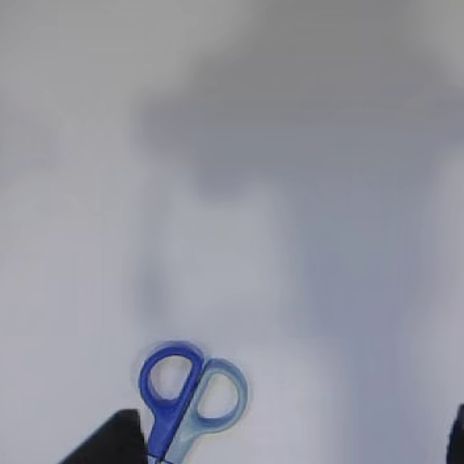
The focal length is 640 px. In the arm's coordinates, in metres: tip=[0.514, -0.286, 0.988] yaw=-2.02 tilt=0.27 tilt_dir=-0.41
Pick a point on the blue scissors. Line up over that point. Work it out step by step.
Blue scissors: at (186, 400)
Going straight down, the gripper lands at: (290, 277)
Offset right in the image ≈ -0.050 m
Offset up in the image ≈ -0.059 m
Image right, in the arm's axes = (cos(yaw), sin(yaw)) = (cos(-2.02), sin(-2.02)) = (-0.434, -0.901)
Image up, in the arm's axes = (-sin(yaw), cos(yaw)) = (0.901, -0.434)
Move = offset right × image right + offset up × image up = -0.050 × (-0.434, -0.901) + (-0.059) × (0.901, -0.434) = (-0.031, 0.071) m
Target = tip + move = (0.514, -0.286) + (-0.031, 0.071) = (0.483, -0.215) m
Length of the move = √((-0.031)² + 0.071²) = 0.077 m
Already lined up (within 0.02 m)? 0.077 ≥ 0.02, so no
